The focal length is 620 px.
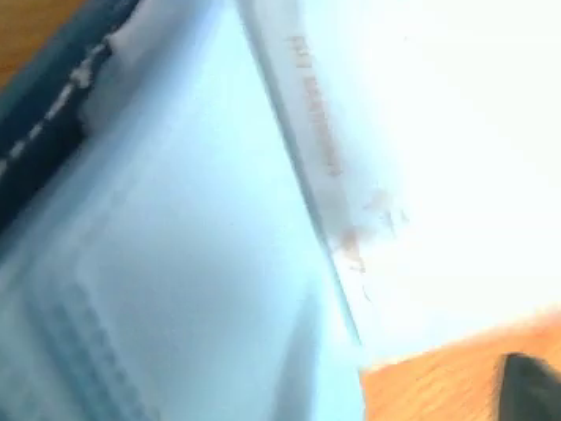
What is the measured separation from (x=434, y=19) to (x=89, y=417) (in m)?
0.072

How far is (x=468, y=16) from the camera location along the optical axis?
95 mm

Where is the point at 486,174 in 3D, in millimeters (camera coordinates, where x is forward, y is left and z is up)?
(111, -38, 7)

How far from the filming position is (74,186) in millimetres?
66

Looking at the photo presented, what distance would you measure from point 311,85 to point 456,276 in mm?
54

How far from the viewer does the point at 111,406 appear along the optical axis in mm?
65

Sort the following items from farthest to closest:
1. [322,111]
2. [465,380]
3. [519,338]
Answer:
[519,338] → [465,380] → [322,111]

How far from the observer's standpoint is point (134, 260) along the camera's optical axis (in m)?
0.068

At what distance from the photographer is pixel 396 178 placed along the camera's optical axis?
107mm

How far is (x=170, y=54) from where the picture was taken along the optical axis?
79 mm

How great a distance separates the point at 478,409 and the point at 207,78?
176mm

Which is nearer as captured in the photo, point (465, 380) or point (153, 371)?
point (153, 371)

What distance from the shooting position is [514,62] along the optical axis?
0.331ft

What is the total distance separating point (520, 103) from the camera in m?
0.105

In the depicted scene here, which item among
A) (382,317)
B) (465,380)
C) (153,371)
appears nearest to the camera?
(153,371)

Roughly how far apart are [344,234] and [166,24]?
0.160 ft

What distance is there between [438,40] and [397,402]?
111mm

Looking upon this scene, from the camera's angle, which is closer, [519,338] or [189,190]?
[189,190]

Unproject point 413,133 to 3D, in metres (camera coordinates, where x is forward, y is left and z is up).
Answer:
(0.103, -0.023, 0.013)

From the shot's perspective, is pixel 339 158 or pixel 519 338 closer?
pixel 339 158

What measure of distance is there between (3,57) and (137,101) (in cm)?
1.9

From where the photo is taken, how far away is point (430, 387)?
183 mm

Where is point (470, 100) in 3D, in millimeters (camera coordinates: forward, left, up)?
(102, -33, 19)
